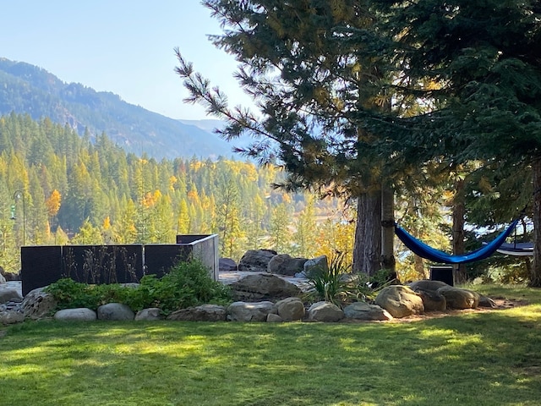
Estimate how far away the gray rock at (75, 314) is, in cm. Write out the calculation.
Endpoints: (54, 314), (96, 314)
Actual size ~ 37.8 cm
Size in pixels = 96 - 54 = 42 px
Focal length ~ 560 px
Depth = focal length * actual size / size in pixels = 560 * 37.8 / 42 = 504.0 cm
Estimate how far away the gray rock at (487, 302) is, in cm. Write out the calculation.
Endpoints: (478, 301), (496, 305)
Actual size ~ 18.7 cm
Size in pixels = sqrt((496 - 478)**2 + (305 - 301)**2) = 18 px
Depth = focal length * actual size / size in pixels = 560 * 18.7 / 18 = 581.8 cm
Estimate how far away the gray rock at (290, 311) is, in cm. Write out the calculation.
Endpoints: (276, 309), (305, 309)
Actual size ~ 26.2 cm
Size in pixels = 305 - 276 = 29 px
Depth = focal length * actual size / size in pixels = 560 * 26.2 / 29 = 505.9 cm
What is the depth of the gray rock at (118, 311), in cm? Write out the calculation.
Endpoints: (96, 314), (134, 314)
Actual size ~ 34.4 cm
Size in pixels = 134 - 96 = 38 px
Depth = focal length * actual size / size in pixels = 560 * 34.4 / 38 = 506.9 cm
